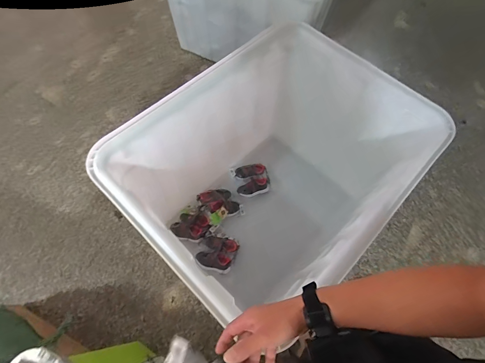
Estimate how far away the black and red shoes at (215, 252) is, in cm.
132.5
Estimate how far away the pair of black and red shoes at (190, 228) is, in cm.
137.5
